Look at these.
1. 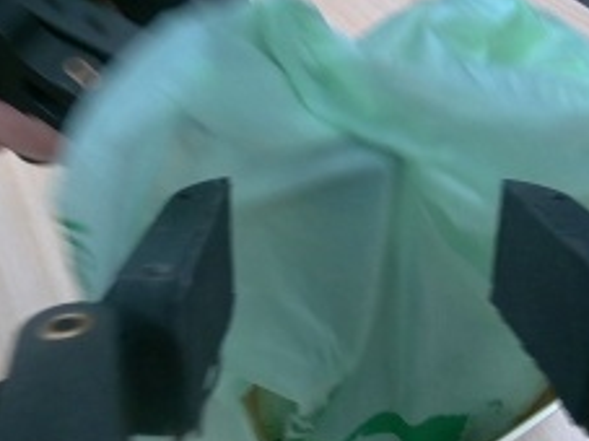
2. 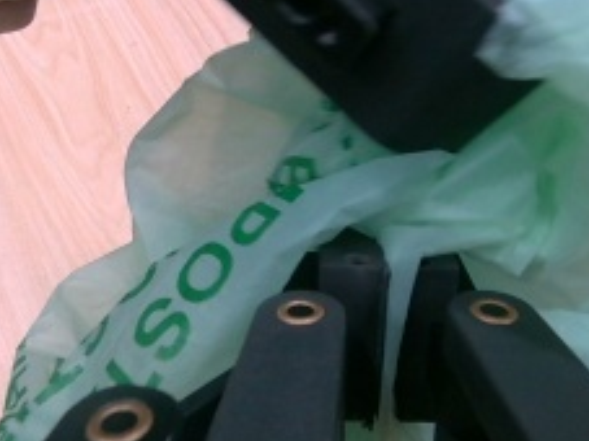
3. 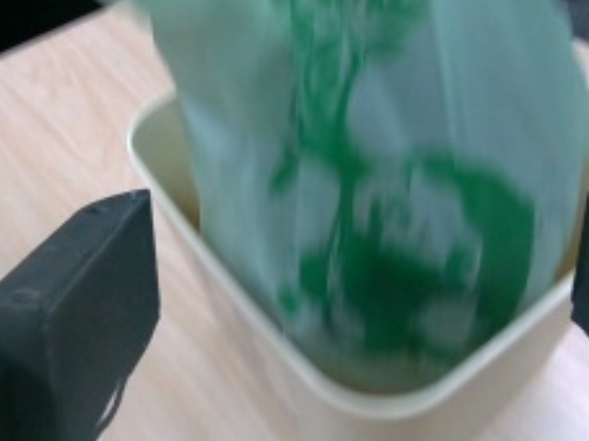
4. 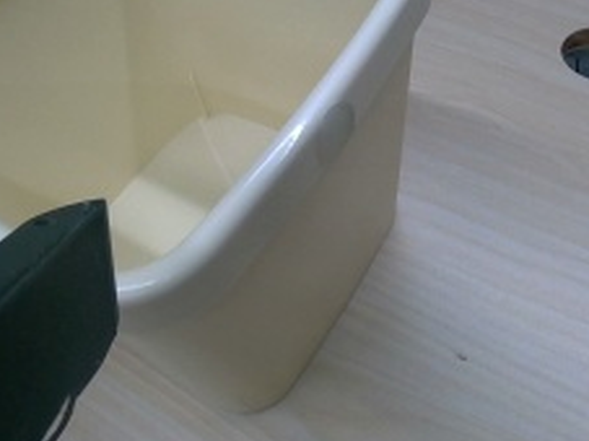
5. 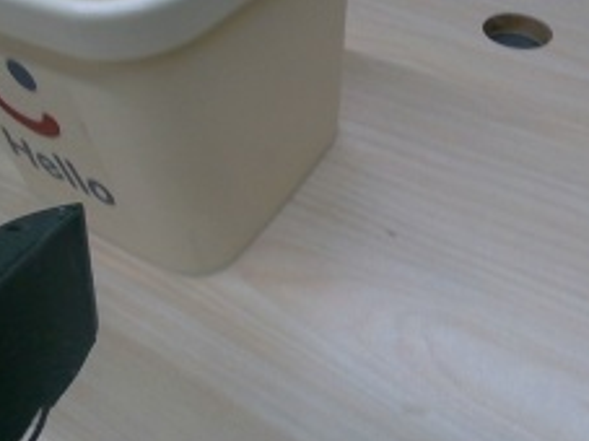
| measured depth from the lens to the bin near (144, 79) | 17.9 cm |
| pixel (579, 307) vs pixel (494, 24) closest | pixel (579, 307) |
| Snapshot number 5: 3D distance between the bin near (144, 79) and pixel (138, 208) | 7.5 cm |
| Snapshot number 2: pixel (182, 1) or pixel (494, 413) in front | pixel (494, 413) |
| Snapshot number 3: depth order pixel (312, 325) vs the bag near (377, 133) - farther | pixel (312, 325) |
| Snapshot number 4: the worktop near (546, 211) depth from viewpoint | 28.5 cm |
